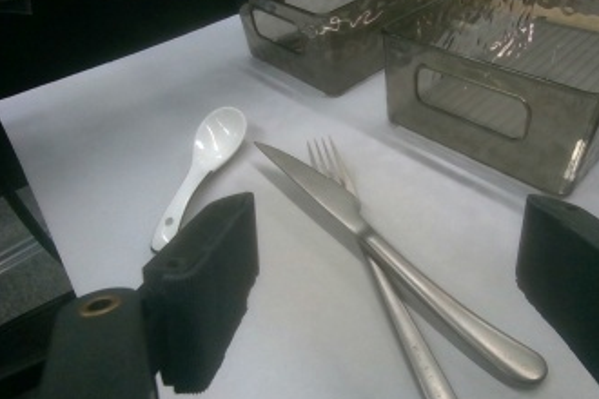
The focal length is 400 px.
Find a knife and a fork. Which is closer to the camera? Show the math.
Knife: pixel (520, 365), depth ≈ 17.7 cm
Fork: pixel (327, 162), depth ≈ 30.0 cm
Compare the depths: 17.7 < 30.0
Closer to the camera: knife
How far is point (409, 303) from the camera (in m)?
0.209
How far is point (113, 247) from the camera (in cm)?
26.0
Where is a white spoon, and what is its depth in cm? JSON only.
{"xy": [220, 135], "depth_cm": 32.9}
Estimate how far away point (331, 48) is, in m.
0.330
